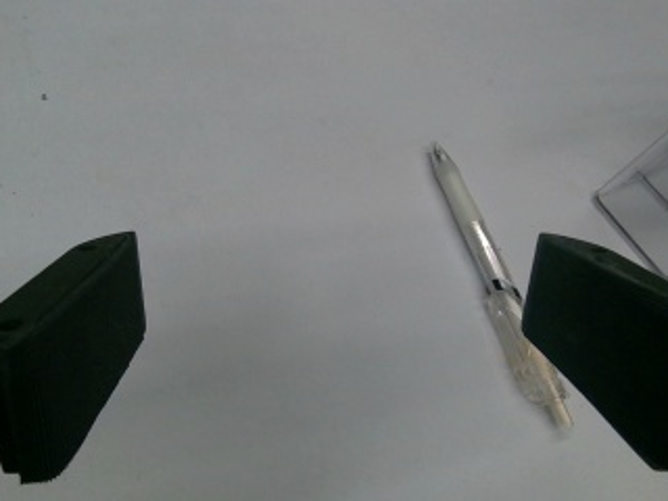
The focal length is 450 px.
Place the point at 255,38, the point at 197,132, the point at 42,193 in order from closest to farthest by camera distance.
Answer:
1. the point at 42,193
2. the point at 197,132
3. the point at 255,38

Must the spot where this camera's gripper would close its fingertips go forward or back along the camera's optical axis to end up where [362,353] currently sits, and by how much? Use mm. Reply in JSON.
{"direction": "forward", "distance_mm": 78}

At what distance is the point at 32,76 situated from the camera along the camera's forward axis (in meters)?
0.227

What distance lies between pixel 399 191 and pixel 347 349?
0.091 m

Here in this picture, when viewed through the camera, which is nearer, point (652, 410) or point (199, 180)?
point (652, 410)

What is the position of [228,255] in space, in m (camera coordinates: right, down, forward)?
(-0.047, 0.002, 0.200)

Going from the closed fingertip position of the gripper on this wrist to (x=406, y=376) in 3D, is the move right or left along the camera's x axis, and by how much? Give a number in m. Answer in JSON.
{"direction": "right", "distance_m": 0.027}

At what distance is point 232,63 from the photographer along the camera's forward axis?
0.855ft

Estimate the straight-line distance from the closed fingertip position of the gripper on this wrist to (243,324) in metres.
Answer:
0.089

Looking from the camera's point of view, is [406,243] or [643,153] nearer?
[406,243]

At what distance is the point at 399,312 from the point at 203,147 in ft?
0.415

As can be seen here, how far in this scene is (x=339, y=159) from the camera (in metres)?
0.240

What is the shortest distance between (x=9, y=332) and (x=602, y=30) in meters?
0.425

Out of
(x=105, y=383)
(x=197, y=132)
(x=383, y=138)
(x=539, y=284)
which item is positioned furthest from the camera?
(x=383, y=138)

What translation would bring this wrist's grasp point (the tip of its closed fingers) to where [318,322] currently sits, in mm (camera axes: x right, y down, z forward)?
(-10, 29, 81)

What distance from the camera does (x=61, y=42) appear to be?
242 mm

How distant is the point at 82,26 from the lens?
252 millimetres

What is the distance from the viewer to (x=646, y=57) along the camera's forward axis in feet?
1.138

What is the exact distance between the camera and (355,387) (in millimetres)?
183

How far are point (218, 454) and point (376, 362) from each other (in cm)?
7.1

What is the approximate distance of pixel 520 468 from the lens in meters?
0.180

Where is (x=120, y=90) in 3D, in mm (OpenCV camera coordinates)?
(-114, -85, 233)

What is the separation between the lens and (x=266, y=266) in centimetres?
20.1

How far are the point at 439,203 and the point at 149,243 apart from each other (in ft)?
0.473

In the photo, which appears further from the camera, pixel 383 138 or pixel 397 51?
pixel 397 51

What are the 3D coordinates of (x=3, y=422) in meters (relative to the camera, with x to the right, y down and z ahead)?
(-0.046, 0.024, 0.059)

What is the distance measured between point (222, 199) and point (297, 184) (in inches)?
1.50
